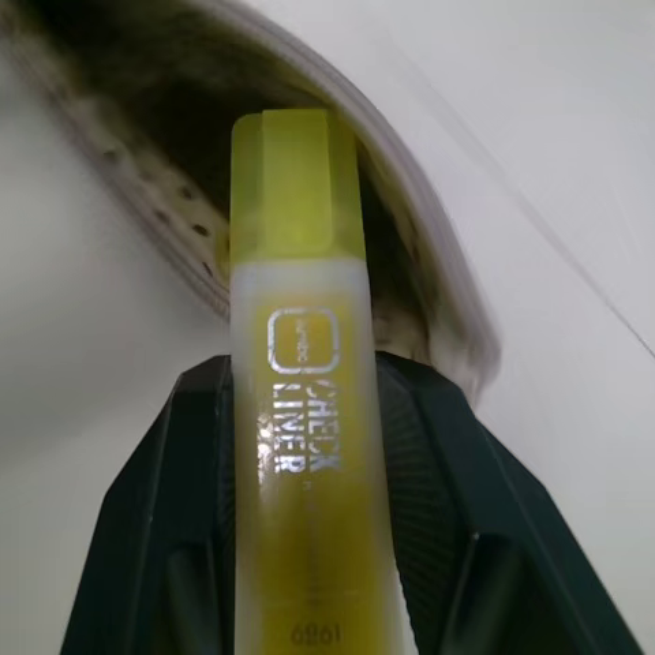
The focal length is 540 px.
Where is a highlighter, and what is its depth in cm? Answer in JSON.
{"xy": [318, 590], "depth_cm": 7.4}
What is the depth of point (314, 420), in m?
0.08
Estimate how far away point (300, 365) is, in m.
0.08
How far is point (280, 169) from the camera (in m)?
0.09
